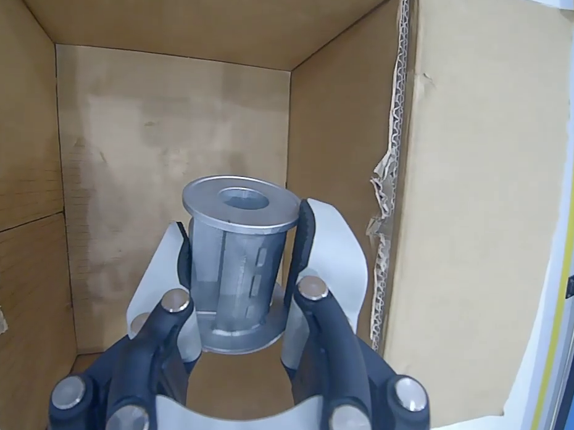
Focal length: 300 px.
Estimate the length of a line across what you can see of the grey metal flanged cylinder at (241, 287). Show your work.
True span ≈ 6.9 cm
Edge pixels: (241, 176), (241, 353)
Apparent span = 353 - 176 = 177 px
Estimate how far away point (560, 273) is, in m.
1.622
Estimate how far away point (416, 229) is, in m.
0.191
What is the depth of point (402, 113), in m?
0.183
